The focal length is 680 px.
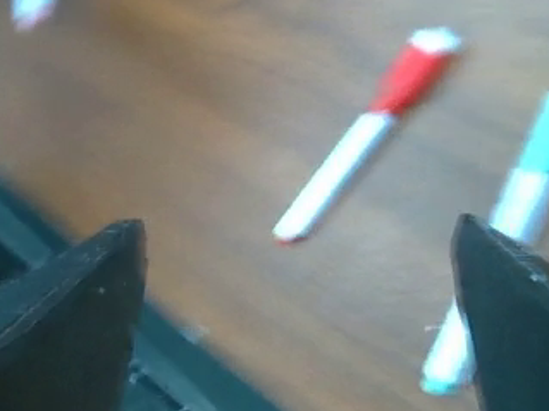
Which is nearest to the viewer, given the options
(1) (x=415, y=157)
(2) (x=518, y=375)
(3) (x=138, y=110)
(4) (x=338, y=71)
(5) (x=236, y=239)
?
(2) (x=518, y=375)

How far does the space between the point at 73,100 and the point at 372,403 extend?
0.789 ft

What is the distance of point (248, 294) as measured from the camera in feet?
1.063

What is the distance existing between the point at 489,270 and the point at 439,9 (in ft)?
0.571

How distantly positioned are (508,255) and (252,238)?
213 mm

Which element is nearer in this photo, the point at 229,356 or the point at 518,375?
the point at 518,375

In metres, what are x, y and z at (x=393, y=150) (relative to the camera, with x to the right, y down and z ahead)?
(0.050, -0.023, 0.281)

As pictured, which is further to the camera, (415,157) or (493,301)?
(415,157)

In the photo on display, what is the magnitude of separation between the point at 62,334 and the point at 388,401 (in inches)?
8.08

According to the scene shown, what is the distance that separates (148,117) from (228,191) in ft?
0.221

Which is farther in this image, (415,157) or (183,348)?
(183,348)

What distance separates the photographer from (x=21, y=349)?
90 millimetres

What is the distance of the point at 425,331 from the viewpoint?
27.3 centimetres

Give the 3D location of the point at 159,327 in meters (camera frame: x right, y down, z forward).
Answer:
(-0.059, 0.062, 0.357)

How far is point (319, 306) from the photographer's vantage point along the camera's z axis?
0.991 feet

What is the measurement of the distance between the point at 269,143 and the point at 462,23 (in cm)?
10.4

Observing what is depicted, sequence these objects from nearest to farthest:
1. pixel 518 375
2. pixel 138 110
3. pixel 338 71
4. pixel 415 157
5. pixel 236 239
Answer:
pixel 518 375 < pixel 415 157 < pixel 338 71 < pixel 236 239 < pixel 138 110

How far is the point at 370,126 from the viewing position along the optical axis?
27.9 centimetres

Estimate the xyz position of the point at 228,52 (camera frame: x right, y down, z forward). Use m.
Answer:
(-0.023, -0.076, 0.331)

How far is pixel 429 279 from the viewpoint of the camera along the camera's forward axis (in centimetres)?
27.3

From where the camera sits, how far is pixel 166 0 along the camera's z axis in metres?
0.356

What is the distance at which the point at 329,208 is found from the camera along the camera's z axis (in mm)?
298

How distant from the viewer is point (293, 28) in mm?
309
